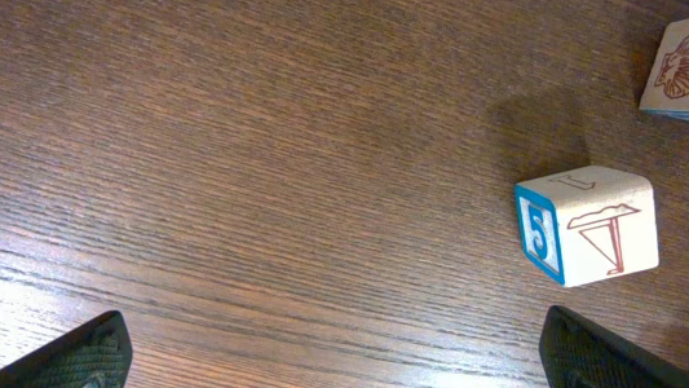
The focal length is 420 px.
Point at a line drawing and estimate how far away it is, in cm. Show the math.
Position in the image: (597, 220)
Edge pixels: (567, 226), (620, 240)
Span in the image = sqrt((620 - 567)**2 + (240 - 226)**2) = 55 px
Real span ~ 1.8 cm
Distance from the camera = focal length * real span / span in the image = 420 * 1.8 / 55 = 13.7 cm
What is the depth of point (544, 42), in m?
0.148
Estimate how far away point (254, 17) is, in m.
0.144
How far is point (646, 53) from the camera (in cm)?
14.9
